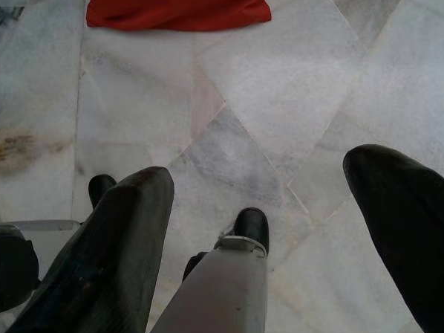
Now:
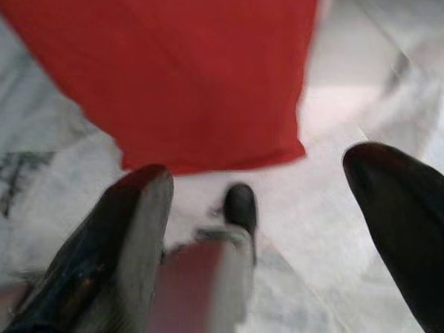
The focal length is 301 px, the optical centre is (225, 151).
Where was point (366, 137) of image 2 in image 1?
[333, 1]
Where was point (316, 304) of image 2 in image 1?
[268, 168]
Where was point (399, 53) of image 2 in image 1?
out of view
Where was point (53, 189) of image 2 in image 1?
[21, 45]
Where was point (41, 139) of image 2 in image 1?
out of view
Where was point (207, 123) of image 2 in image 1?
out of view
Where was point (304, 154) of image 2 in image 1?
[268, 14]
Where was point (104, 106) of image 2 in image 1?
out of view
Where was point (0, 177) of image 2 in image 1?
out of view
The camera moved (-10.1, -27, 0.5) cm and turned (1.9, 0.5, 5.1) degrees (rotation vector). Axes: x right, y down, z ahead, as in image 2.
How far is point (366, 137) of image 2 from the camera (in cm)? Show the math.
In image 1: (333, 1)
Lens distortion: small
With the camera's turn undone = (333, 1) rotated by (-1.9, -0.5, -5.1) degrees = (315, 5)
Parallax in y = 5 - 137 = -132 px
Pixels from centre = 5 - 151 = -146 px
Depth = (focal length · move down - pixels from centre · move ahead) / parallax = (301 · (-27) - (-146) · 0.5) / (-132) = (-8127 - (-73)) / (-132) = -8054 / (-132) = 61.0 cm
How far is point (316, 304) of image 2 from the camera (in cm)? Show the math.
In image 1: (268, 168)
Lens distortion: small
With the camera's turn undone = (268, 168) rotated by (-1.9, -0.5, -5.1) degrees = (267, 174)
Parallax in y = 174 - 304 = -130 px
Pixels from centre = 174 - 151 = 23 px
Depth = (focal length · move down - pixels from centre · move ahead) / parallax = (301 · (-27) - 23 · 0.5) / (-130) = (-8127 - 11.5) / (-130) = -8138.5 / (-130) = 62.6 cm
